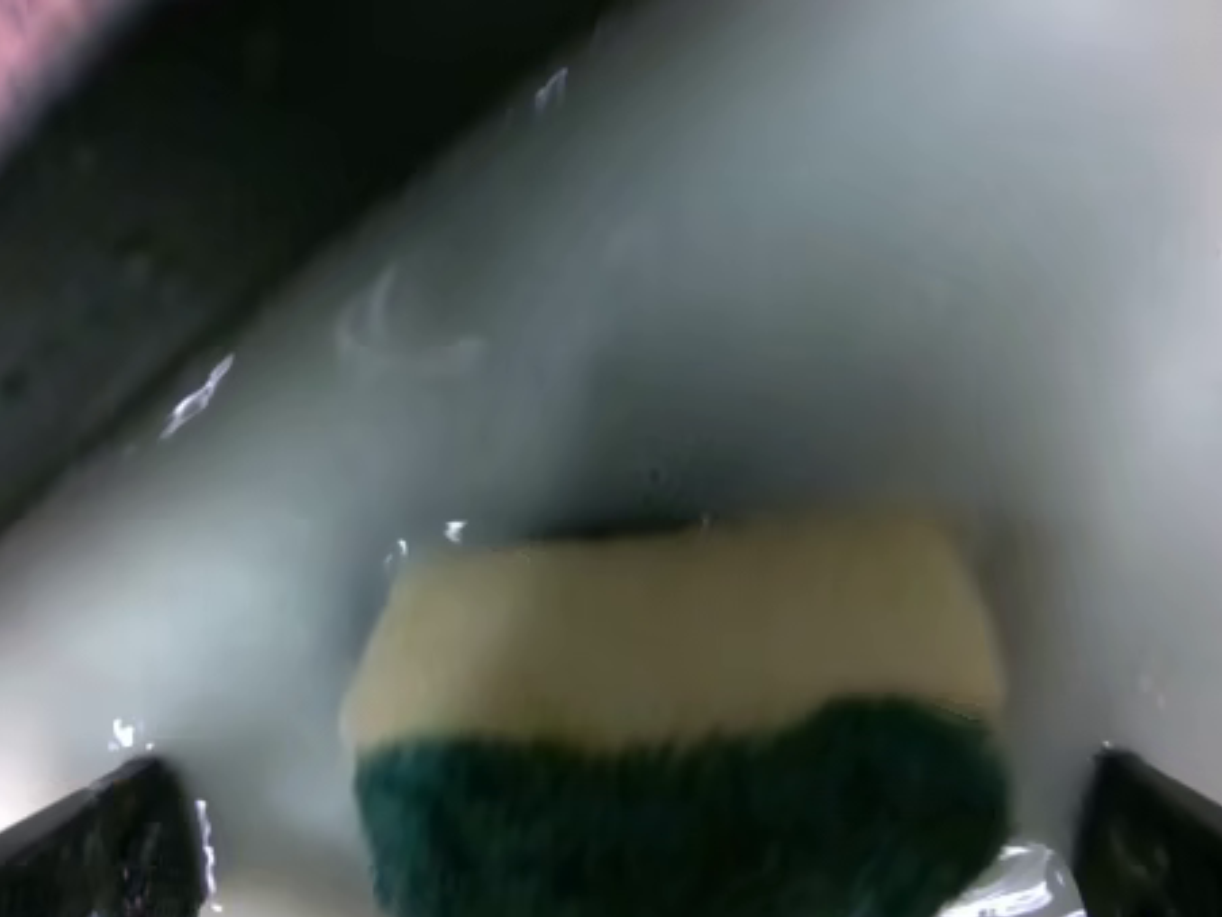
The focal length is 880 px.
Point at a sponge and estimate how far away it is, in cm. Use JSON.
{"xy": [671, 718], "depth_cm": 6.6}
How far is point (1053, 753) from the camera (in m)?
0.09
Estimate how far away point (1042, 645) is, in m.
0.09
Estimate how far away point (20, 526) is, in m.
0.08
